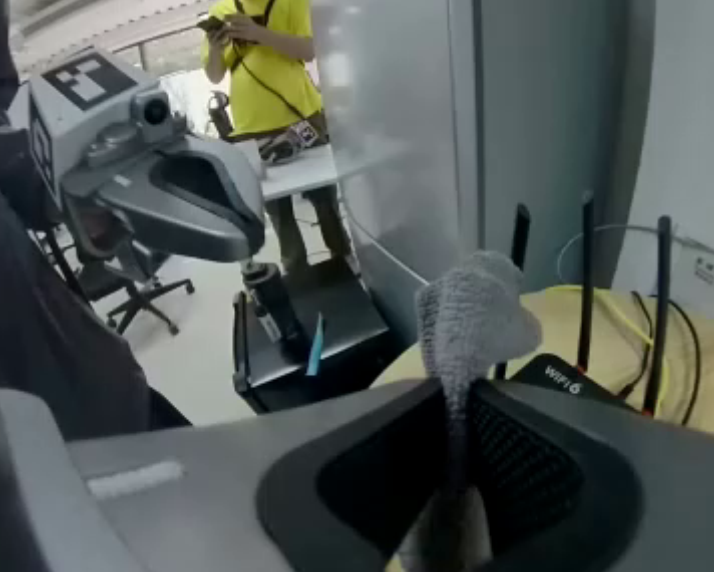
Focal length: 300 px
The estimated distance from the cloth at (472,310) to the router at (558,382) is 22.2 cm.
The Euclidean distance from pixel (257,209) to pixel (680,195) measures 54.0 cm.
The direct distance between pixel (434,113) and pixel (424,15) works out to 12.3 cm.
Checking the cloth at (472,310) against the router at (558,382), the farther from the camera turns out to be the router.
Of pixel (618,320) and pixel (424,15), the one sitting further away is pixel (618,320).
